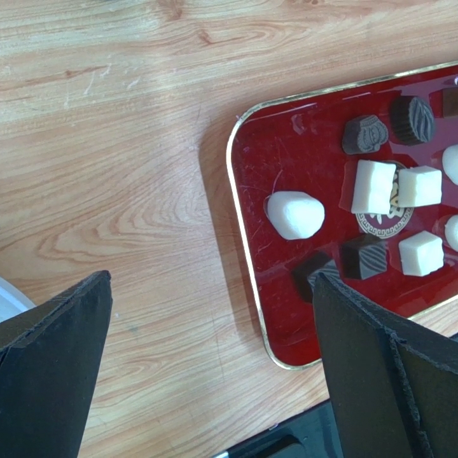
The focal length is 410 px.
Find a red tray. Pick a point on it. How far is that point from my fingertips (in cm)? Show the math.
Where the fingertips would meet: pixel (211, 285), depth: about 14.9 cm
Red tray: pixel (298, 143), depth: about 25.7 cm
Forward = object depth - fingertip depth = 25.7 - 14.9 = 10.8 cm
Right of the fingertips: about 5.3 cm
Down from the fingertips: about -7.5 cm
Total distance = sqrt(forward^2 + right^2 + down^2) = sqrt(10.8^2 + 5.3^2 + (-7.5)^2) = 14.2 cm
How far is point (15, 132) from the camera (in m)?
0.20
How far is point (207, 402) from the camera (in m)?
0.27
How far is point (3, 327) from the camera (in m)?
0.09
